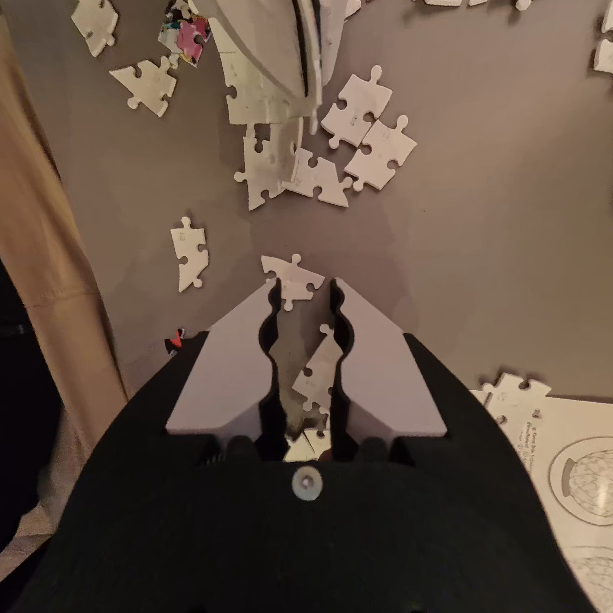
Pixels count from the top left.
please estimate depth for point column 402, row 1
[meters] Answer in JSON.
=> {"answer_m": 0.129}
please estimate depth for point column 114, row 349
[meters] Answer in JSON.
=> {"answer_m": 0.229}
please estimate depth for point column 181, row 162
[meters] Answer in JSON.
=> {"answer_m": 0.163}
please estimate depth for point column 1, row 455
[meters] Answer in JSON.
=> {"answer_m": 0.183}
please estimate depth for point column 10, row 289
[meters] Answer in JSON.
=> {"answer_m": 0.198}
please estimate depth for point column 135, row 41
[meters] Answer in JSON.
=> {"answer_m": 0.157}
